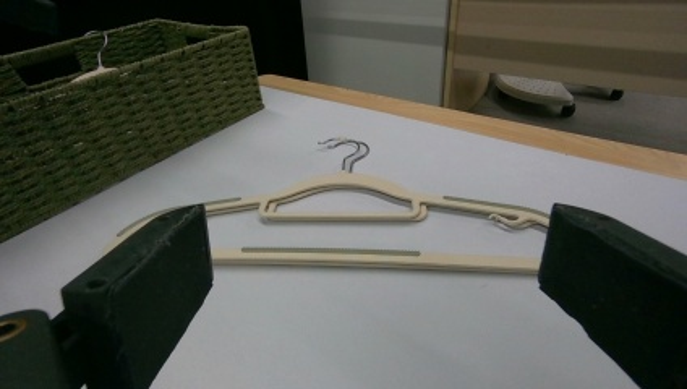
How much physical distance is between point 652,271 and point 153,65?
1.560ft

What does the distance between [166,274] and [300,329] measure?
18.8 cm

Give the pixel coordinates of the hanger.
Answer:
(341, 222)

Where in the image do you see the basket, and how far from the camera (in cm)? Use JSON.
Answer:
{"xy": [122, 104], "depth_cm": 39.6}

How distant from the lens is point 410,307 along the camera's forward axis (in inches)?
9.83

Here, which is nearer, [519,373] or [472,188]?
[519,373]

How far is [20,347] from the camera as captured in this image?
0.051 m

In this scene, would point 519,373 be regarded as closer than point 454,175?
Yes

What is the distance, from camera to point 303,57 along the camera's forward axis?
155.0 cm

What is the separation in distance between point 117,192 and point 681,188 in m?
0.578

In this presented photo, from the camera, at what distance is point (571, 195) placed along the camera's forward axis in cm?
32.9

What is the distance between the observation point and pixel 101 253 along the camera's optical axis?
1.058ft

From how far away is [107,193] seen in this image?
40.4 centimetres

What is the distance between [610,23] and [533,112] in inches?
26.08

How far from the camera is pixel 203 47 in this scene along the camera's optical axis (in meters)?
0.452

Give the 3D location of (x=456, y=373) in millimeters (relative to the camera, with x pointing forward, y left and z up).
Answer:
(210, -68, -108)

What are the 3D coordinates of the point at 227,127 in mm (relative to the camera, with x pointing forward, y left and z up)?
(518, 169, 98)

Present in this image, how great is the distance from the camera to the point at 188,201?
1.235ft

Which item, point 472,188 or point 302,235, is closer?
point 302,235
